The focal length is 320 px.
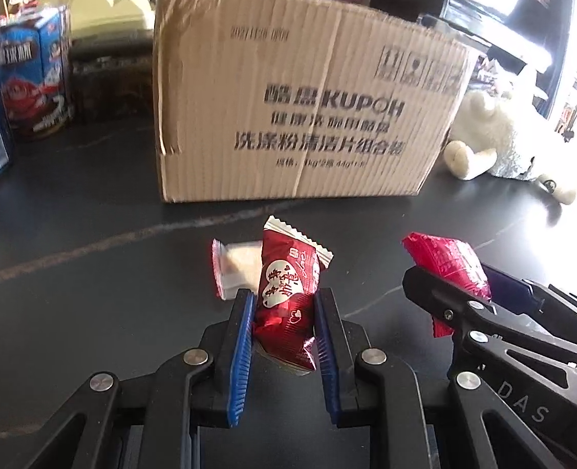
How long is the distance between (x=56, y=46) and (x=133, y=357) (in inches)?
12.05

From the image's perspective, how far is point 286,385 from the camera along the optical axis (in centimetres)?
15.8

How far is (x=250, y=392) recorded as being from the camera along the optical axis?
0.497 feet

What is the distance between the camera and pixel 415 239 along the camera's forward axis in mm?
152

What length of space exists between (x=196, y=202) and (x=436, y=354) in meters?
0.209

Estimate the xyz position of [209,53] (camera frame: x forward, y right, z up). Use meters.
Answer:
(0.151, -0.044, 0.100)

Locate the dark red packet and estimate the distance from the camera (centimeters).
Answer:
(287, 296), 11.4 centimeters

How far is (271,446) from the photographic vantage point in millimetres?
133

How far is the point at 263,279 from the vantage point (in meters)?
0.124

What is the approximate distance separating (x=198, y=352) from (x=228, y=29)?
15.7cm

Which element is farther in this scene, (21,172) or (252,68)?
(21,172)

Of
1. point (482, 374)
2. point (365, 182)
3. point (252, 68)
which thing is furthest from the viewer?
point (365, 182)

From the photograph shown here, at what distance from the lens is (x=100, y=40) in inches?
10.32

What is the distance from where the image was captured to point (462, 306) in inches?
4.76

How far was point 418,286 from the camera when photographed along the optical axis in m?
0.149

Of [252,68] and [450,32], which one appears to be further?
[450,32]

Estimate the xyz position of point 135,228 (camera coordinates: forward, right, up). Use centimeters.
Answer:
(20.9, -11.0, 0.3)

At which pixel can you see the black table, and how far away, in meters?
[31,280], 0.160 meters

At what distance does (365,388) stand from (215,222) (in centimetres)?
18.0
